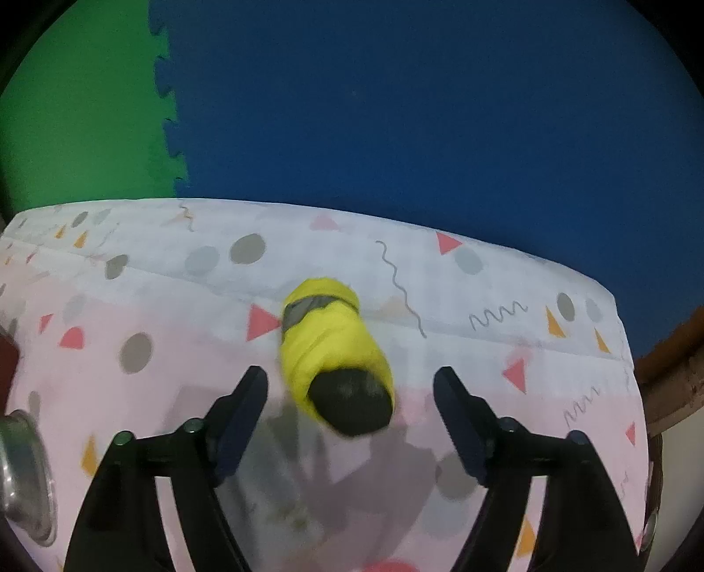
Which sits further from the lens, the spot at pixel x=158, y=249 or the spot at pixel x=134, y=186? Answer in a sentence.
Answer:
Of the pair the spot at pixel x=134, y=186 and the spot at pixel x=158, y=249, the one farther out is the spot at pixel x=134, y=186.
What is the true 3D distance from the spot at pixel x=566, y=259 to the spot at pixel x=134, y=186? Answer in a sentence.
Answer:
The Euclidean distance from the spot at pixel x=566, y=259 to the spot at pixel x=134, y=186 measures 529 mm.
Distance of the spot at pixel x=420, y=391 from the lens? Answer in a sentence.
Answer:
Measured from the camera, the spot at pixel x=420, y=391 is 158 mm away.
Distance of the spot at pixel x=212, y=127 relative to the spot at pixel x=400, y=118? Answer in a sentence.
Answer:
In the real scene, the spot at pixel x=400, y=118 and the spot at pixel x=212, y=127 are separated by 170 mm, point to point.
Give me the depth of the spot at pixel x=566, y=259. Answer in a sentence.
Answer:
From the viewpoint of this photo, the spot at pixel x=566, y=259 is 242 mm away.
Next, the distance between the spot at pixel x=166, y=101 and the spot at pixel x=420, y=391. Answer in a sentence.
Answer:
Measured point to point, the spot at pixel x=166, y=101 and the spot at pixel x=420, y=391 are 337 mm apart.
